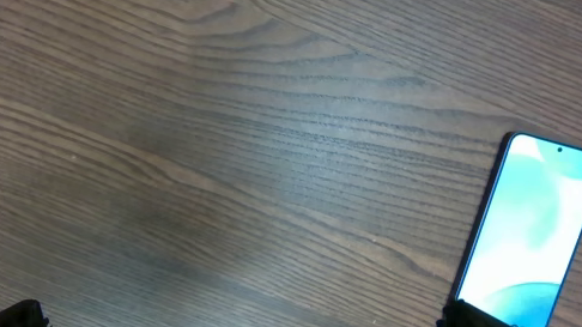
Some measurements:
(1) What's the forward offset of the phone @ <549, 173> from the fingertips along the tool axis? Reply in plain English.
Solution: The phone @ <549, 173>: 188 millimetres.
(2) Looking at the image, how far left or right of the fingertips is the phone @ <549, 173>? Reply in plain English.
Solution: From here, 231 millimetres to the right.
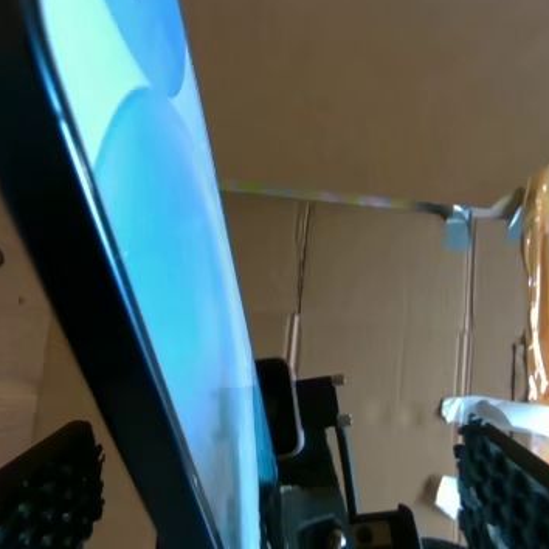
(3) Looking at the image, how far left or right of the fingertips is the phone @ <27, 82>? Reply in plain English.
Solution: From here, 16 millimetres to the left.
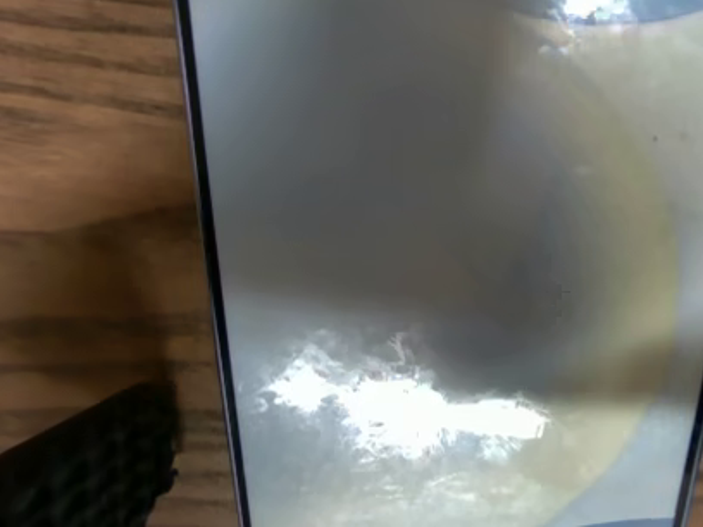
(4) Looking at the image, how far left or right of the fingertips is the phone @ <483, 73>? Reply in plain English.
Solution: From here, 8 millimetres to the right.
